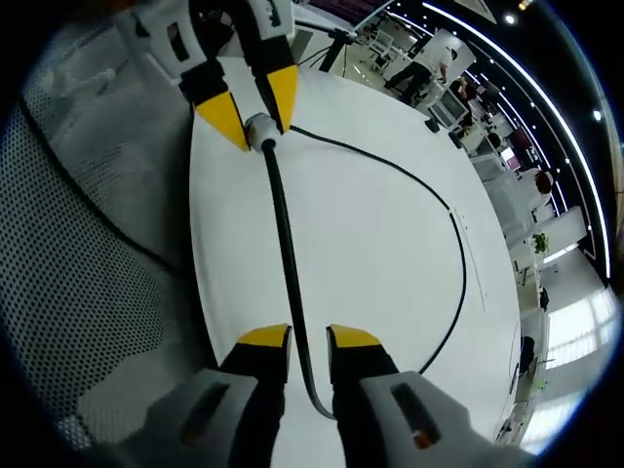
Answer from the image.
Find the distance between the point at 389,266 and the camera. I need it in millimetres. Approximately 268mm.
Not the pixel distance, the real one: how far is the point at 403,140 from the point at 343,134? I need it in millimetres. Straight line: 208mm.
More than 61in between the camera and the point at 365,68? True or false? True
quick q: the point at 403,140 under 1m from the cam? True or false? True
